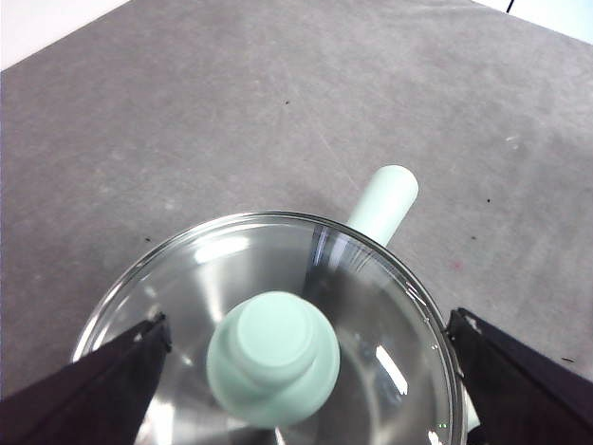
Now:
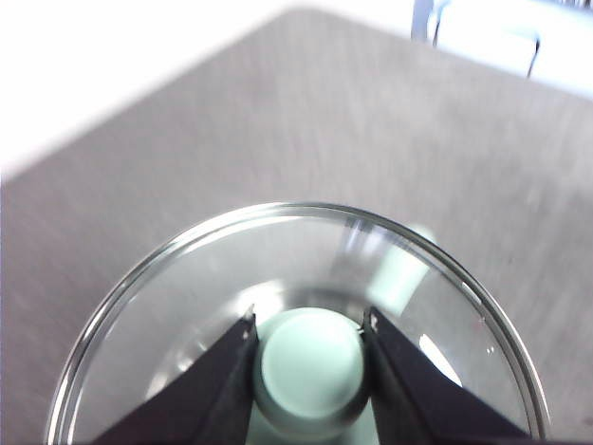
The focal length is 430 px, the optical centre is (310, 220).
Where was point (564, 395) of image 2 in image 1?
[542, 333]
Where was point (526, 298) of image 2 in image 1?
[504, 238]
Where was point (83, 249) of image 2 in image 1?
[27, 193]
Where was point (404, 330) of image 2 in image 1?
moved
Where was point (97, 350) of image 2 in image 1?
moved
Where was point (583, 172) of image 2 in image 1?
[564, 111]
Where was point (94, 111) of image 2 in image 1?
[35, 44]
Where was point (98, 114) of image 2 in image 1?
[40, 47]
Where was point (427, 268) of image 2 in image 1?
moved
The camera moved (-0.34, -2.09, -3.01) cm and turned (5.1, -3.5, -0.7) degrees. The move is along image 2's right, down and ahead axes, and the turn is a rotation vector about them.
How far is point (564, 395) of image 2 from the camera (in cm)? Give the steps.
Match in image 1: (542, 333)
Lens distortion: small
Corrected for the turn = (542, 333) rotated by (-5.1, 3.5, 0.7) degrees = (583, 383)
Parallax in x = 583 - 564 = 19 px
Pixels from centre = 583 - 310 = 273 px
Depth = (focal length × move right - pixels from centre × move ahead) / parallax = (430 × (-0.34) - 273 × (-3.01)) / 19 = (-146.2 - (-821.73)) / 19 = 675.53 / 19 = 35.6 cm
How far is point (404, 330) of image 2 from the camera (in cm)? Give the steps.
Match in image 1: it moved, so can't triangulate
Depth by eye ≈ 17.1 cm
